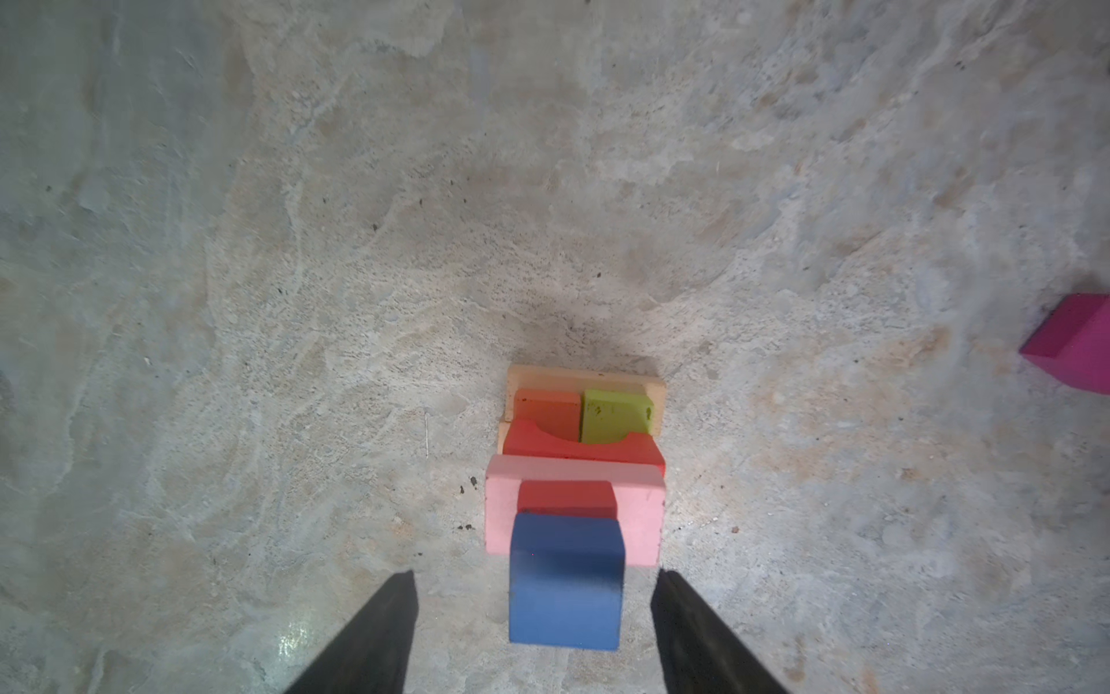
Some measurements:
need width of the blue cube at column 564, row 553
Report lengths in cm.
2.8 cm
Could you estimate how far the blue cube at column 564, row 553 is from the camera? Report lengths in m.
0.098 m
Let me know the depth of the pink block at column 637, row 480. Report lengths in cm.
12.7 cm
